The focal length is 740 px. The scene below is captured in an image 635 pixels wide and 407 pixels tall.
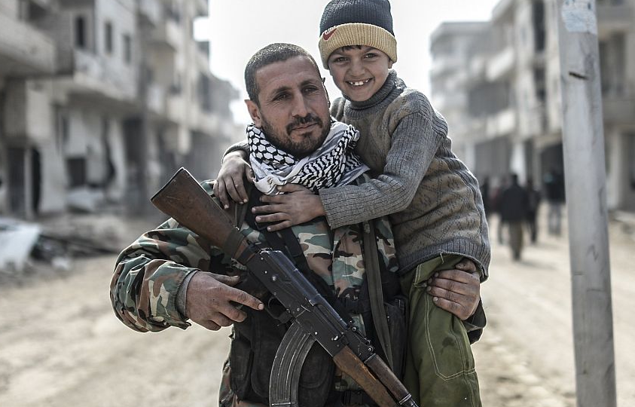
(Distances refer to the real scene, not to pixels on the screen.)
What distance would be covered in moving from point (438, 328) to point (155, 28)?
30.9 meters

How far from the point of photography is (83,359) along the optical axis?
7.18 metres

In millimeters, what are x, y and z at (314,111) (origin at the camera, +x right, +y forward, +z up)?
(-8, 1980, 244)

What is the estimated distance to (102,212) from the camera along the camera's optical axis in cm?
2399

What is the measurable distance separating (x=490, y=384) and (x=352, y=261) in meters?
4.48

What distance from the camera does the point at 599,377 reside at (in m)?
2.98

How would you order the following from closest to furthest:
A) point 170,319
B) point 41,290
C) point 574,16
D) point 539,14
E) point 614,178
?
point 170,319 < point 574,16 < point 41,290 < point 614,178 < point 539,14

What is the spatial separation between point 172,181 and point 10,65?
16841mm

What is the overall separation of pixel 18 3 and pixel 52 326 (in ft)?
39.9

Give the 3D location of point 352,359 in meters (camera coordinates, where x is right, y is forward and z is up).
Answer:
(0.09, 1.86, -0.39)

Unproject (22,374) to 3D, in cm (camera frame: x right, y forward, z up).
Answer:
(-258, 656, -150)

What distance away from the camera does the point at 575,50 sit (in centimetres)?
296

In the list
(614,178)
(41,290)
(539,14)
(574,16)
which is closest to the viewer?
(574,16)

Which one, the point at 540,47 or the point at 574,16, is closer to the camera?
the point at 574,16

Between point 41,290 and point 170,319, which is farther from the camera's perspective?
point 41,290

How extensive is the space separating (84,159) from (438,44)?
46496 mm

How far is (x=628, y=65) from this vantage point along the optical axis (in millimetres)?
28530

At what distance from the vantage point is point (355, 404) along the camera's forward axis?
6.39ft

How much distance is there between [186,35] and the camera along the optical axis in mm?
36343

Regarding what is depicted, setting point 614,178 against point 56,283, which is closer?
point 56,283

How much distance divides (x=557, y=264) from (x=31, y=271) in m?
9.85

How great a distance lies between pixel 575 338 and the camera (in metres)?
3.04

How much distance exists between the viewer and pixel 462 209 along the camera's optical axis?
81.3 inches
